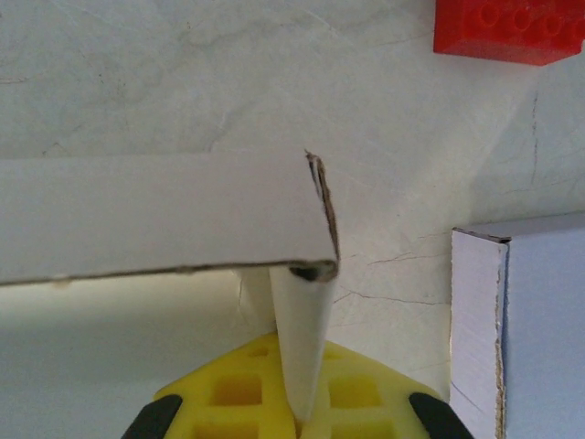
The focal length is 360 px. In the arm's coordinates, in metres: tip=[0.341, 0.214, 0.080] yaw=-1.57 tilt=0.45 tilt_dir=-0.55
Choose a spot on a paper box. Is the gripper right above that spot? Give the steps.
Paper box: pixel (518, 270)
Where the gripper would land: (256, 291)
Offset right in the image ≈ 0.103 m
Offset up in the image ≈ 0.010 m
Image right, in the arm's axes = (cos(yaw), sin(yaw)) = (cos(-1.57), sin(-1.57)) = (0.001, -1.000)
Image up, in the arm's axes = (-sin(yaw), cos(yaw)) = (1.000, 0.001)
Move = offset right × image right + offset up × image up = 0.103 × (0.001, -1.000) + 0.010 × (1.000, 0.001) = (0.010, -0.103) m
New position = tip + move = (0.341, 0.214) + (0.010, -0.103) = (0.351, 0.111) m
Distance to move = √(0.010² + (-0.103)²) = 0.103 m
Lined up (within 0.02 m)? 0.103 ≥ 0.02, so no
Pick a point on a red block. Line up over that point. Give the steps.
Red block: pixel (537, 32)
Where the gripper would land: (256, 291)
Offset right in the image ≈ 0.119 m
Offset up in the image ≈ 0.110 m
Image right, in the arm's axes = (cos(yaw), sin(yaw)) = (cos(-1.57), sin(-1.57)) = (0.001, -1.000)
Image up, in the arm's axes = (-sin(yaw), cos(yaw)) = (1.000, 0.001)
Move = offset right × image right + offset up × image up = 0.119 × (0.001, -1.000) + 0.110 × (1.000, 0.001) = (0.110, -0.119) m
New position = tip + move = (0.341, 0.214) + (0.110, -0.119) = (0.451, 0.095) m
Distance to move = √(0.110² + (-0.119)²) = 0.162 m
Lined up already (within 0.02 m)? 0.162 ≥ 0.02, so no
